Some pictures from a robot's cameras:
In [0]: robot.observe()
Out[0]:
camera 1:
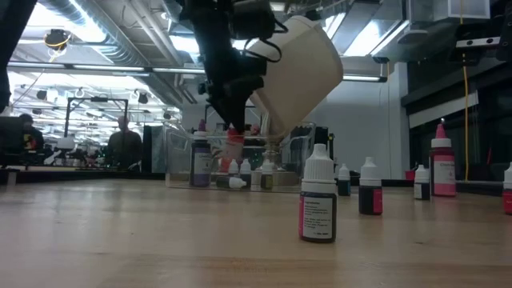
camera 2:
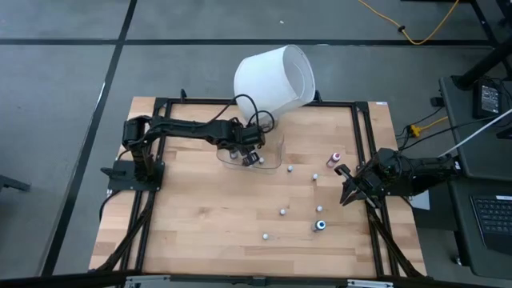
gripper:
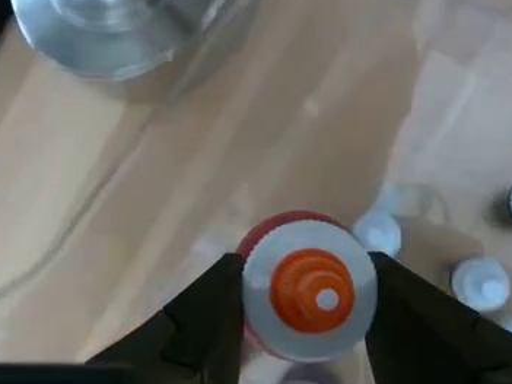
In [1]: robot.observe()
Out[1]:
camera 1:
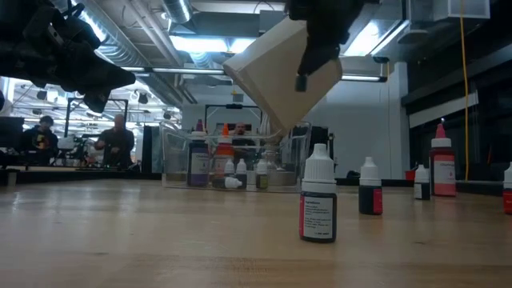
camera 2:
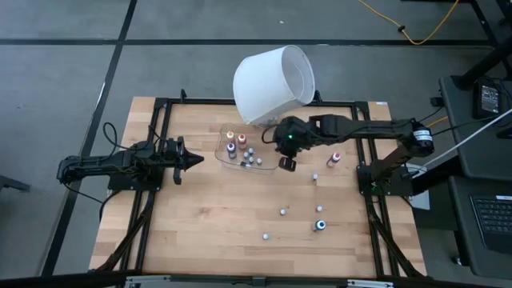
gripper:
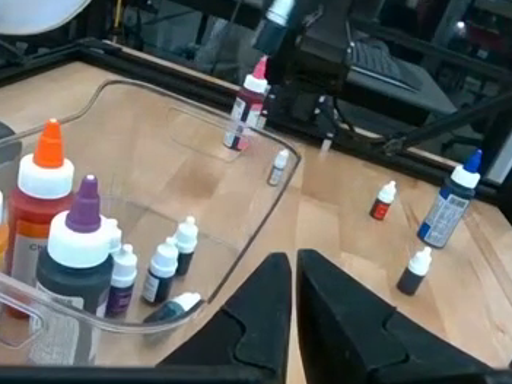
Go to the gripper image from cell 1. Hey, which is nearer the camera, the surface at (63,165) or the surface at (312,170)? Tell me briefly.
Pretty sure it's the surface at (63,165).
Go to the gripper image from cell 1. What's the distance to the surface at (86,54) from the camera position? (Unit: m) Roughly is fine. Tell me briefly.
Depth: 0.77 meters.
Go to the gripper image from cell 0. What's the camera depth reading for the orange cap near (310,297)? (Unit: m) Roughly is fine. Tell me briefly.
Roughly 0.09 meters from the viewpoint.
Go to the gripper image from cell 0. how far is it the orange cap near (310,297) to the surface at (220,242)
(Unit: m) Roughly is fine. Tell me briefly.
They're about 0.14 meters apart.
